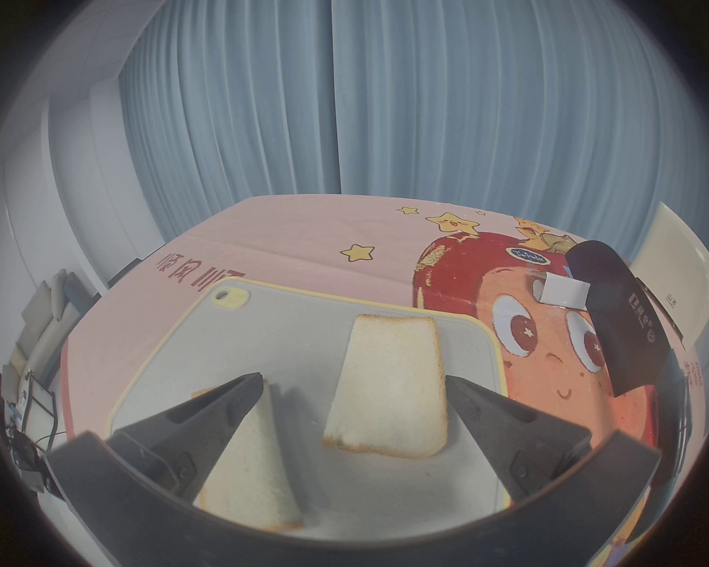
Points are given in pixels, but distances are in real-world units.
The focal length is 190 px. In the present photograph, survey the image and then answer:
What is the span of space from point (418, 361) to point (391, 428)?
39 millimetres

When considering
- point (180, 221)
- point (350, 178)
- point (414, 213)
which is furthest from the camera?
point (180, 221)

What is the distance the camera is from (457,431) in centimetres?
7.5

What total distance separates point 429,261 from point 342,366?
0.465 feet

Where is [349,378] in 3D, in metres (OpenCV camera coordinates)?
(-0.002, 0.051, 0.096)

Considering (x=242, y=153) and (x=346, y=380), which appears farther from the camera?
(x=242, y=153)

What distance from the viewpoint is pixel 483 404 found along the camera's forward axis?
61 millimetres

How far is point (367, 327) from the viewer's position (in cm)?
12.2

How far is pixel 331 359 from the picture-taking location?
115 mm

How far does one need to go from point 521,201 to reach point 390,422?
0.969m

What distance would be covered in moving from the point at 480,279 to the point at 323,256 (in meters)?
0.164

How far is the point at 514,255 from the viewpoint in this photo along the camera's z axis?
0.195 meters

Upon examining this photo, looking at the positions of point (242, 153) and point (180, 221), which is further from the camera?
point (180, 221)

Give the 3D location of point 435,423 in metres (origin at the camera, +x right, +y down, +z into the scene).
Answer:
(0.037, 0.064, 0.071)

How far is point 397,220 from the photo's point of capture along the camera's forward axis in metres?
0.275

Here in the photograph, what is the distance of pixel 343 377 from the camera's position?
98mm

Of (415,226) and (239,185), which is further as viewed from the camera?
(239,185)

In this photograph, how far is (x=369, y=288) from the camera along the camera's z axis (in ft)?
0.543

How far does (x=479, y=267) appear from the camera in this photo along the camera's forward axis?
0.180 meters

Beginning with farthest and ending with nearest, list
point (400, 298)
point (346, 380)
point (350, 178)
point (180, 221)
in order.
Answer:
point (180, 221) > point (350, 178) > point (400, 298) > point (346, 380)

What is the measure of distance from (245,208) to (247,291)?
0.338 metres

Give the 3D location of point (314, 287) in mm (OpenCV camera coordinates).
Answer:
(-35, 4, 170)

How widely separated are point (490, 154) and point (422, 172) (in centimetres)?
29.5
